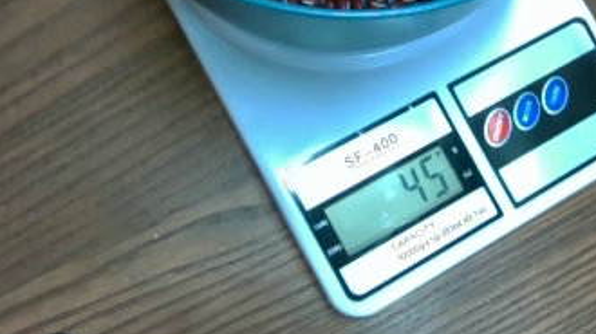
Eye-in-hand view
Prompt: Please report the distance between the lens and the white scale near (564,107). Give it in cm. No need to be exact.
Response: Depth: 23 cm.

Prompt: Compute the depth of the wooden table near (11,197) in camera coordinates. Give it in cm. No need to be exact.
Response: It's roughly 24 cm from the lens.

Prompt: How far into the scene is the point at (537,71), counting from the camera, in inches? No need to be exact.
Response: About 9 in from the camera.

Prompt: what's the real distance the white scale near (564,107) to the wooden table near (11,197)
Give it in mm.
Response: Looks like 221 mm.

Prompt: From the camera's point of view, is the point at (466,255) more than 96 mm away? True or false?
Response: true

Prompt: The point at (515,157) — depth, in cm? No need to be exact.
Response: I'd estimate 22 cm.

